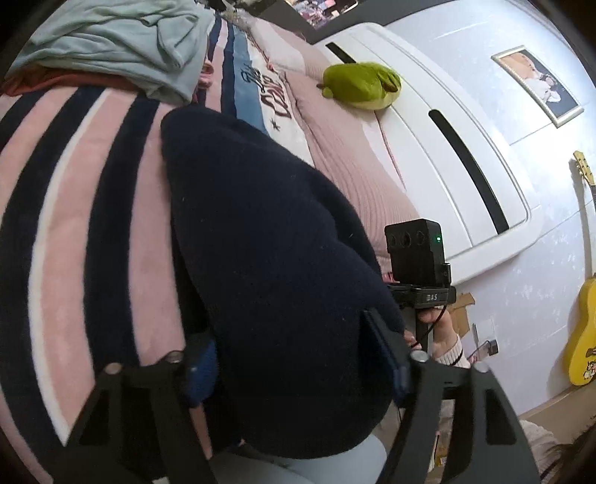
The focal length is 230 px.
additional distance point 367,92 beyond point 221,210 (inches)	17.1
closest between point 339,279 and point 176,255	point 339,279
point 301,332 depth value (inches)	4.0
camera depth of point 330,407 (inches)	3.6
